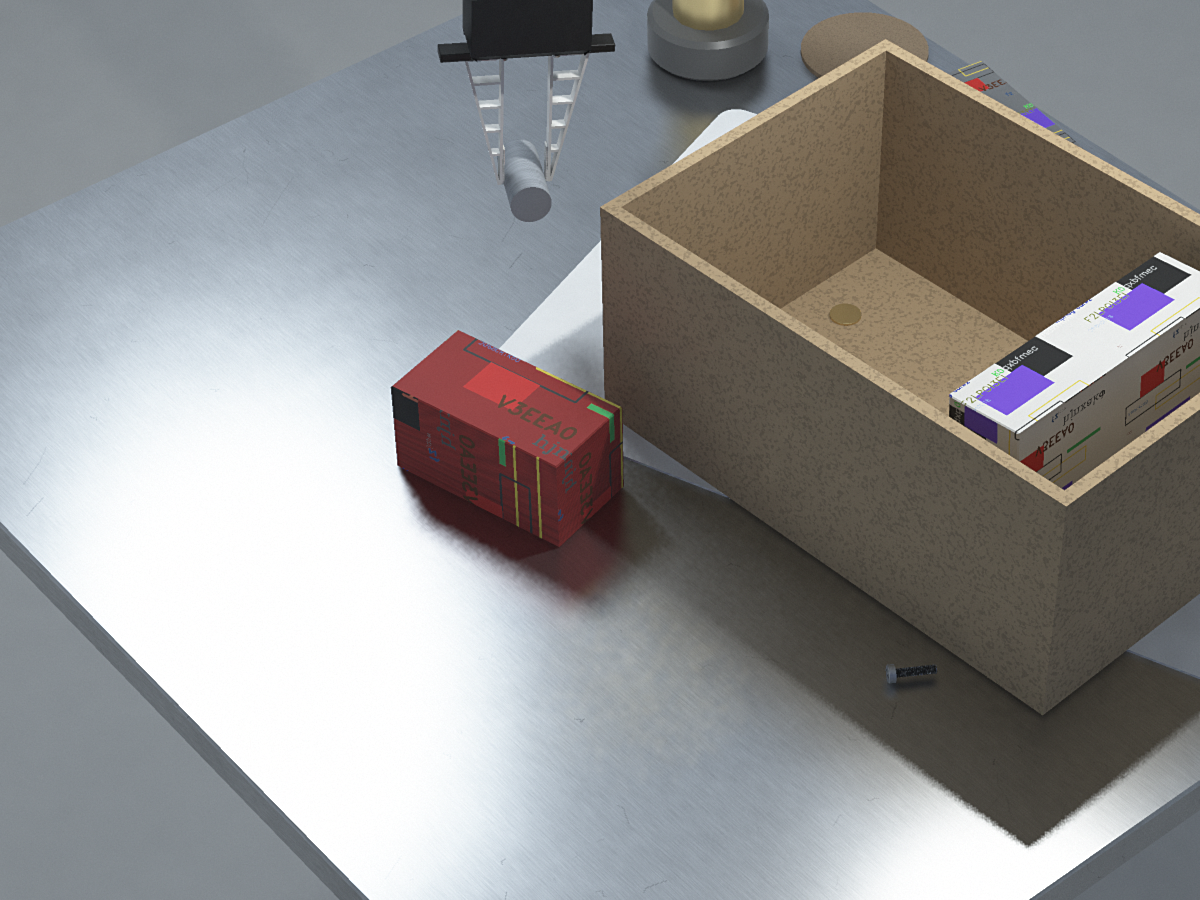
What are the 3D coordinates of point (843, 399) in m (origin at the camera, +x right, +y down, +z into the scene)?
(0.144, -0.030, 1.840)

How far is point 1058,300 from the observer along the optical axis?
6.717 feet

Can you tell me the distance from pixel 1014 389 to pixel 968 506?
78mm

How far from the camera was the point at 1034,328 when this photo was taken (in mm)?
2080

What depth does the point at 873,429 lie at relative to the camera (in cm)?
183.1

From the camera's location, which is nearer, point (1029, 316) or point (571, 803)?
point (571, 803)

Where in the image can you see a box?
(508, 437)

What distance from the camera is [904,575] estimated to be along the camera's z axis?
1880mm

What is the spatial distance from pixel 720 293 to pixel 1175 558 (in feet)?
1.038

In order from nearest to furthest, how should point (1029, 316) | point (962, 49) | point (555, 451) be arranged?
point (555, 451)
point (1029, 316)
point (962, 49)

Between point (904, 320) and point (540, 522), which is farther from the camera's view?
point (904, 320)

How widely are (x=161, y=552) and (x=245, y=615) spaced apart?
0.081 metres

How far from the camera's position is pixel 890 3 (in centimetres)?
358.8

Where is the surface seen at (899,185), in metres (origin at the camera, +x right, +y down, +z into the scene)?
(0.204, -0.180, 2.115)

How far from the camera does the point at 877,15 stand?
2381 mm

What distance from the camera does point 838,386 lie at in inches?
72.32

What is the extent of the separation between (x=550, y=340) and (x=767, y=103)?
314 millimetres

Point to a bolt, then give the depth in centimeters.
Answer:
[908, 671], 186.3 centimeters

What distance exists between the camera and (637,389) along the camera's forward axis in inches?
79.02
